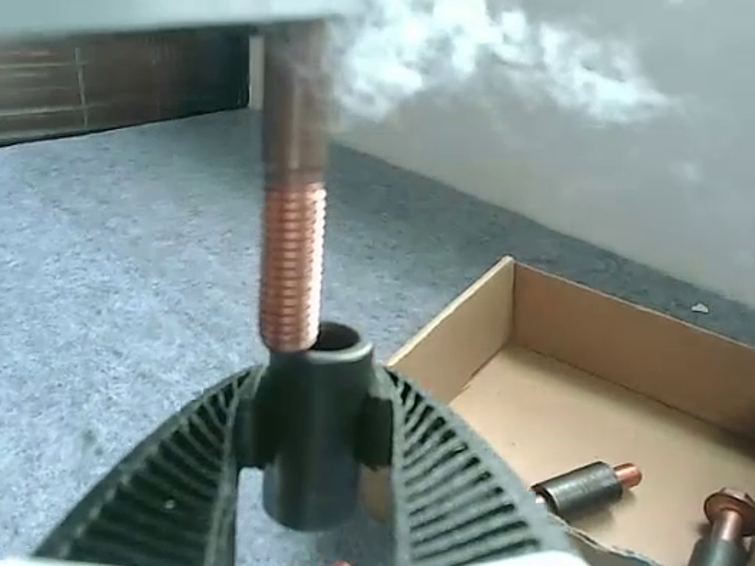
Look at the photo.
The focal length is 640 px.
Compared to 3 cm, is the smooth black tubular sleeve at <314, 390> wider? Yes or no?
no
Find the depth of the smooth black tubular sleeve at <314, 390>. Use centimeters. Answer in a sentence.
In this image, the depth of the smooth black tubular sleeve at <314, 390> is roughly 10.8 cm.
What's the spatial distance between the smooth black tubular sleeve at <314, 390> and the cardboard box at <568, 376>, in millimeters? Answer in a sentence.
The real-world distance between the smooth black tubular sleeve at <314, 390> and the cardboard box at <568, 376> is approximately 273 mm.
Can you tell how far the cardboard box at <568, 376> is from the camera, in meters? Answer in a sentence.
In this image, the depth of the cardboard box at <568, 376> is roughly 0.349 m.
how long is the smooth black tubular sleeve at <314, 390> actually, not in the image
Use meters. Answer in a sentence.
At full length, the smooth black tubular sleeve at <314, 390> measures close to 0.037 m.
